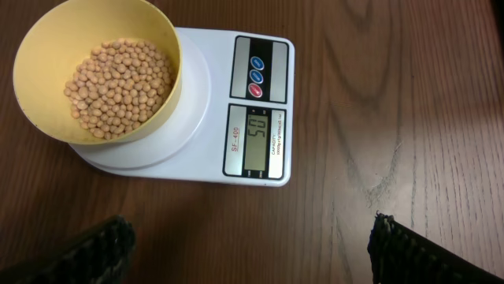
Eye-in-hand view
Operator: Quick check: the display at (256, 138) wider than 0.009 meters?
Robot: yes
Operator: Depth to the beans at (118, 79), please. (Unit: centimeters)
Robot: 21.8 centimeters
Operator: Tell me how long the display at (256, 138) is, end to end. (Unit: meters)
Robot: 0.052 meters
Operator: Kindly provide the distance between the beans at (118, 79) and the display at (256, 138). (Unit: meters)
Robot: 0.130 meters
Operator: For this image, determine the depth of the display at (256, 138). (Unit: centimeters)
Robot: 23.9 centimeters
